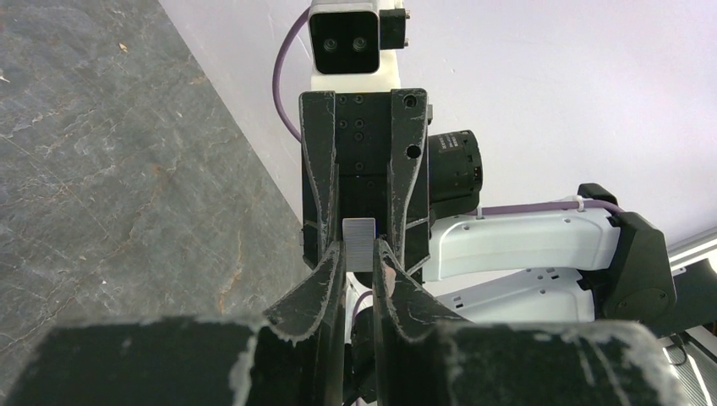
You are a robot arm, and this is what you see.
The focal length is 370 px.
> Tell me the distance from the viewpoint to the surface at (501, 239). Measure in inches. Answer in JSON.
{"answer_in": 13}
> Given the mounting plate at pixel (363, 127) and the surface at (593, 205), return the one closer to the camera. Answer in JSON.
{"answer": "mounting plate at pixel (363, 127)"}
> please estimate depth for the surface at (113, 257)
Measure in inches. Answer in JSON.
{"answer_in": 12}
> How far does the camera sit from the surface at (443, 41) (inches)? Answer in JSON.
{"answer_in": 24}
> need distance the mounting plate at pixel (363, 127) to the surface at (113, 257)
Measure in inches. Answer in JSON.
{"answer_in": 9}
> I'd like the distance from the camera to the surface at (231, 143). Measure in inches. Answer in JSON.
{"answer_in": 23}
